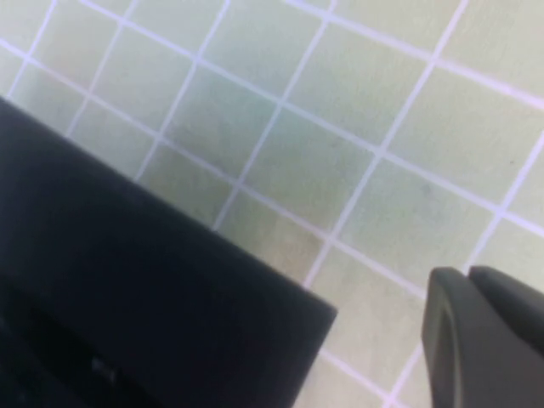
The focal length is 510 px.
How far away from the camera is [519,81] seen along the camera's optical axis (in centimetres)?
20.6

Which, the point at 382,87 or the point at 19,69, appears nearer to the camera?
the point at 382,87

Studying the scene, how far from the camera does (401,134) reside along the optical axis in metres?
0.219

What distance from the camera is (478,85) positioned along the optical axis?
0.693ft

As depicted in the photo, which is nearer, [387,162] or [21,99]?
[387,162]

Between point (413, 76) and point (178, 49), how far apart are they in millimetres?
119

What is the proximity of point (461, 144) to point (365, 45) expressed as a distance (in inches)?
2.42

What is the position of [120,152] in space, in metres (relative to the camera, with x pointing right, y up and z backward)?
(-0.078, 0.032, -0.268)

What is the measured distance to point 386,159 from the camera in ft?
0.721

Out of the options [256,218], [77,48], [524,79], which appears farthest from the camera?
[77,48]

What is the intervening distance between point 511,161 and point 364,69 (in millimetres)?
73

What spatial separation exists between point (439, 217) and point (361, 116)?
55 millimetres

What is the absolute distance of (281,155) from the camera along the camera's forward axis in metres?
0.237

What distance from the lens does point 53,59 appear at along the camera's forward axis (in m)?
0.291

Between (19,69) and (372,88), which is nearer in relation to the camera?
(372,88)

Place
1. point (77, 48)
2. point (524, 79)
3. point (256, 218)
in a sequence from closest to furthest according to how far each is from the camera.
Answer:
point (524, 79) → point (256, 218) → point (77, 48)

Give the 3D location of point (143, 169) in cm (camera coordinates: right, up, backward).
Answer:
(-6.4, 2.3, -26.2)

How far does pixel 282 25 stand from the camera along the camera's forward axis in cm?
24.5

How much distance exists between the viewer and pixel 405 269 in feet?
0.693

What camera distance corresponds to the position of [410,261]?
0.211 metres

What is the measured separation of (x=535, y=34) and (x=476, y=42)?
2.2cm

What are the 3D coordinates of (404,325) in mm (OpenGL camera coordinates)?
(54, -45, -208)
